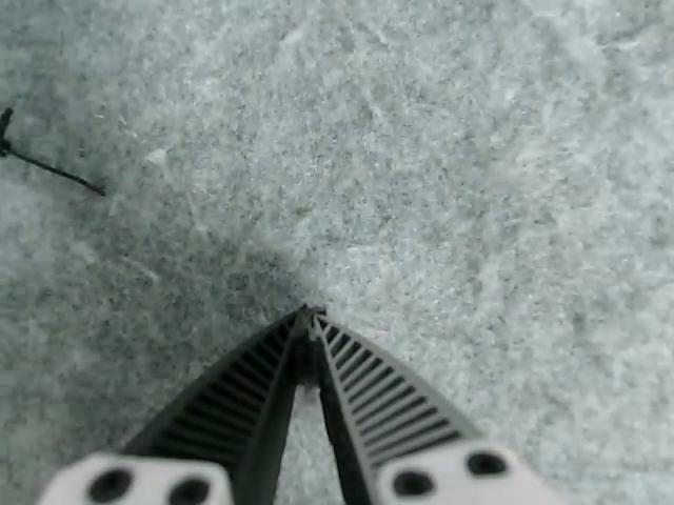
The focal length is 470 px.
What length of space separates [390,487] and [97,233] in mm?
107

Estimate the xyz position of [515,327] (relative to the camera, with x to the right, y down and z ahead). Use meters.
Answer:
(0.049, 0.020, 0.130)

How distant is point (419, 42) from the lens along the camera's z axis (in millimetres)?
135

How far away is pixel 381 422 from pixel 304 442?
0.167 feet

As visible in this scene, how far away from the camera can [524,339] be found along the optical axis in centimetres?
13.0

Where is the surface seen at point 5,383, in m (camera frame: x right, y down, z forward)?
(-0.092, 0.036, 0.132)

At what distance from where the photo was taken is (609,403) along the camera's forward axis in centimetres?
12.8

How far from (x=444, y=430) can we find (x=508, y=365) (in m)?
0.053

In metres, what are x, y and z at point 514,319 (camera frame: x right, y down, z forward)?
(0.048, 0.018, 0.130)

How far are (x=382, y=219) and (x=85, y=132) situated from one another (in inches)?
3.46

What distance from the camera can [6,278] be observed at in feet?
0.439

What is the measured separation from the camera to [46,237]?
13.4 cm

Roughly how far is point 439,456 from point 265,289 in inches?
2.81

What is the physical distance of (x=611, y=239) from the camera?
0.130 meters

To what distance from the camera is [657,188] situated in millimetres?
131

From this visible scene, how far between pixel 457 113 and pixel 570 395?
0.272ft

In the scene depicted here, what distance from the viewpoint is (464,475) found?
71 millimetres

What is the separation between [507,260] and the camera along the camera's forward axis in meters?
0.131
